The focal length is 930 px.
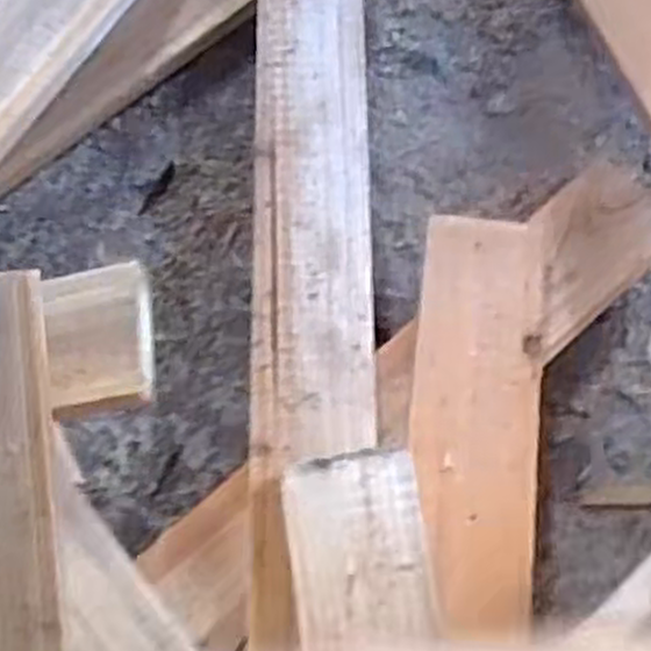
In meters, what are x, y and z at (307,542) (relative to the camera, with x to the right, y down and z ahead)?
(-0.009, 0.096, 0.433)

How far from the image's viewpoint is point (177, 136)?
55.9 cm

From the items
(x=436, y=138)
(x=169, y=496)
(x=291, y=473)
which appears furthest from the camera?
(x=436, y=138)

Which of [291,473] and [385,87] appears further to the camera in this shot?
[385,87]

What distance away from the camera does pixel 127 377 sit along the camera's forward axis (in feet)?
1.270

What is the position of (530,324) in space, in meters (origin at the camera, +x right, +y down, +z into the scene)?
(0.103, -0.001, 0.486)

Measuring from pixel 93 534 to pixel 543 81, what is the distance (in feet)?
1.213

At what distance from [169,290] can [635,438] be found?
10.51 inches

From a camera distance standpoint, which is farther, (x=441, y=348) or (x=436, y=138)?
(x=436, y=138)

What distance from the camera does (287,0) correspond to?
52.4cm

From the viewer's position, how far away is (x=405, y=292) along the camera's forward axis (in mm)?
537

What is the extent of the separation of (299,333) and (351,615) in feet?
0.437

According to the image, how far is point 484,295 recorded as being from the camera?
0.487m

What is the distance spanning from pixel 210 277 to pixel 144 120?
112 mm

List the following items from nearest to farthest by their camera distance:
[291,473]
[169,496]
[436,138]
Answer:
[291,473], [169,496], [436,138]

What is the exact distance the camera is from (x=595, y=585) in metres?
0.503

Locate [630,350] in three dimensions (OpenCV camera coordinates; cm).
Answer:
(16.6, 1.2, 53.1)

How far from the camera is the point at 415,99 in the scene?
1.854ft

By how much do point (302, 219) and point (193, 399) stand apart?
119 millimetres

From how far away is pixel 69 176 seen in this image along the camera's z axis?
0.550m

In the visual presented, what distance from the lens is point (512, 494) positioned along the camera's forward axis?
46.4 cm

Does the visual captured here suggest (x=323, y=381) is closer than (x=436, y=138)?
Yes

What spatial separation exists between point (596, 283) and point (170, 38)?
282 mm
